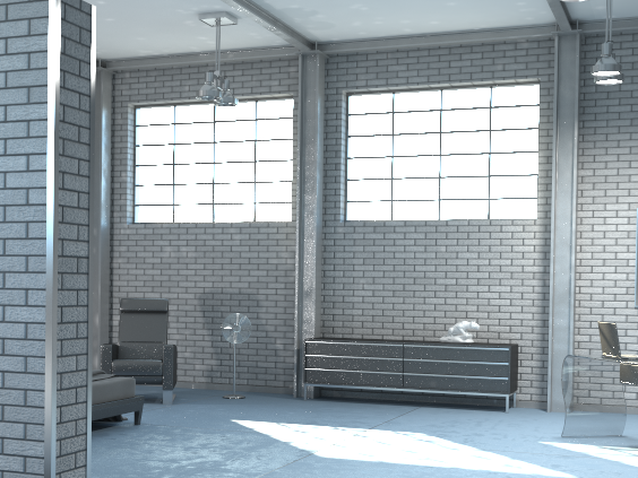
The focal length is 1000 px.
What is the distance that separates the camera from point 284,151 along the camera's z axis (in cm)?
1199

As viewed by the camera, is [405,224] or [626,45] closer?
[626,45]

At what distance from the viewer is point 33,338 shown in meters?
4.22

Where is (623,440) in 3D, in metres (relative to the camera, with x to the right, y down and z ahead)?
(2.58, 1.70, 8.49)

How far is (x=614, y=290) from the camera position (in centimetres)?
1044

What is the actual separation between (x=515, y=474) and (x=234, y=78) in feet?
22.0

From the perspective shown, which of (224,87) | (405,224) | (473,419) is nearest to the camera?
(473,419)

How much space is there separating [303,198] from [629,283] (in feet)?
11.9

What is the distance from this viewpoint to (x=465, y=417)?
9.78m

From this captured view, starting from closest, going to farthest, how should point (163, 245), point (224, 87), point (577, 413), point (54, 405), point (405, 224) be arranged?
1. point (54, 405)
2. point (577, 413)
3. point (224, 87)
4. point (405, 224)
5. point (163, 245)

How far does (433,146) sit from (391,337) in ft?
7.18

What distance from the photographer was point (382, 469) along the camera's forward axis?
22.5ft

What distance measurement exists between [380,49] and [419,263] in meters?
2.40

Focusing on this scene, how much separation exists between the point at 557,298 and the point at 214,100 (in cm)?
406

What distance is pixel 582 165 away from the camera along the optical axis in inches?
418

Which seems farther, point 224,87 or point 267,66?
point 267,66

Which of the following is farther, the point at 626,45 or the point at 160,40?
the point at 160,40

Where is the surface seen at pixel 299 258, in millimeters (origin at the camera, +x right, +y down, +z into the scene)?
(-226, 220, 11355)

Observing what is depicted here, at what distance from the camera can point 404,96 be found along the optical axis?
1152 centimetres

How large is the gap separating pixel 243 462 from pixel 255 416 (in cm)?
254

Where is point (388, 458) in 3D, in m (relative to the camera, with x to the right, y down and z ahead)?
(0.51, 1.62, 7.33)

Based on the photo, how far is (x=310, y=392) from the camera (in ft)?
37.0

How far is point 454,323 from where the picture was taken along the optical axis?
11.0 m
